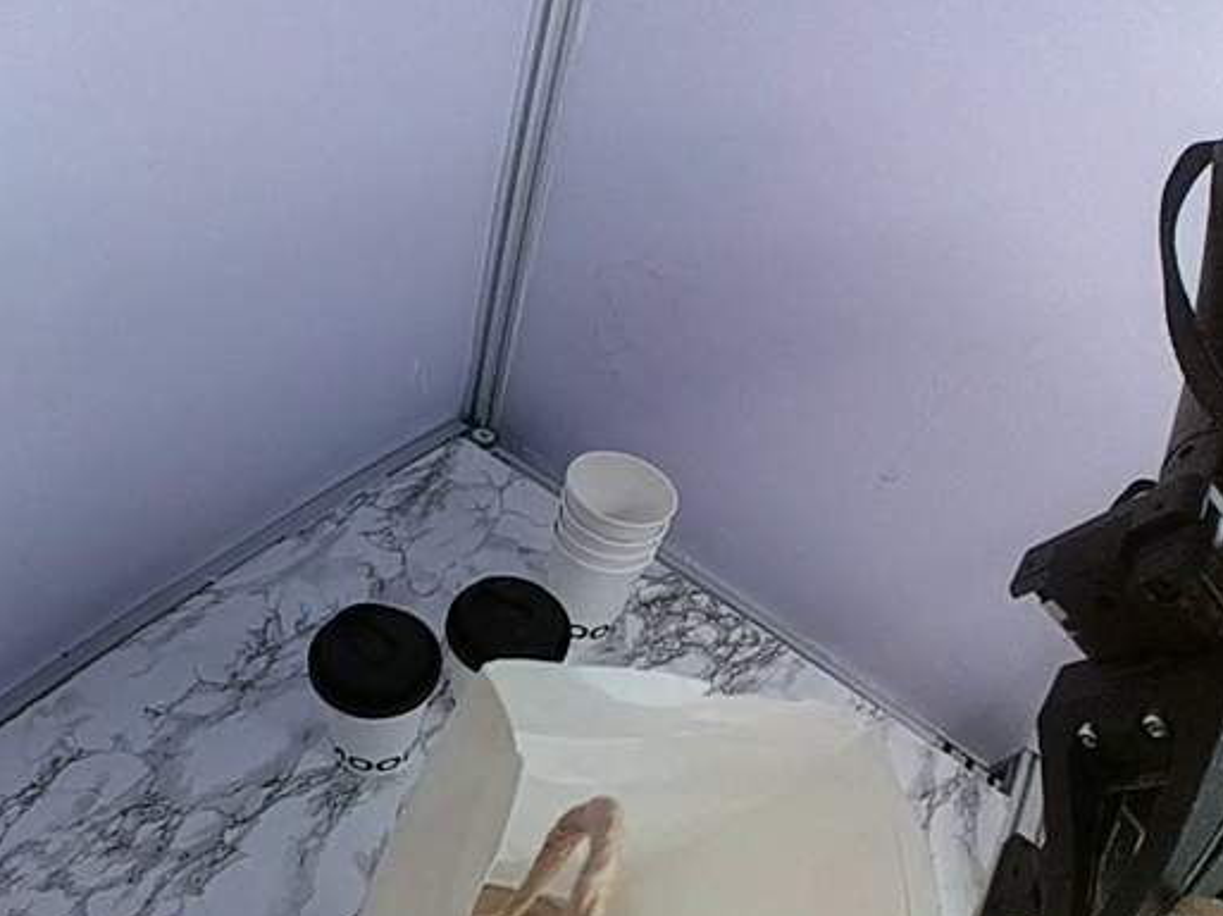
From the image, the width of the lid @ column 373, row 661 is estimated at 88 millimetres.
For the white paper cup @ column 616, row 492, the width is 88 millimetres.
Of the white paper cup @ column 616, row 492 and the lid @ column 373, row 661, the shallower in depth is the lid.
